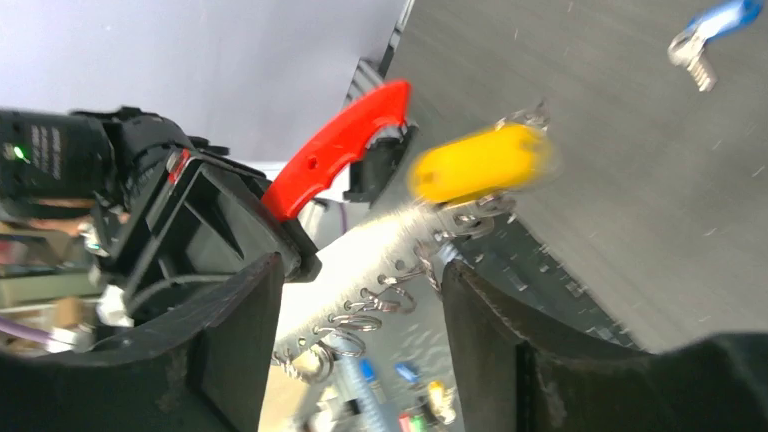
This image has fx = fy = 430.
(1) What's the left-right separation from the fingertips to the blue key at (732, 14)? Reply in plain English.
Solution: The left/right displacement of the blue key at (732, 14) relative to the tool tip is 28.6 cm to the right.
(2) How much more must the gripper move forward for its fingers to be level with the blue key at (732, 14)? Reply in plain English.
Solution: Along the tool axis, the blue key at (732, 14) sits beyond the tool tip by 24.7 cm.
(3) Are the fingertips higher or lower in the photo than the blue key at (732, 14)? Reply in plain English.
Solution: In the photo, the fingertips appear lower than the blue key at (732, 14).
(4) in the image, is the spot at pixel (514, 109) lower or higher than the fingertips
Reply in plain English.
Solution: In the image, the spot at pixel (514, 109) appears higher than the fingertips.
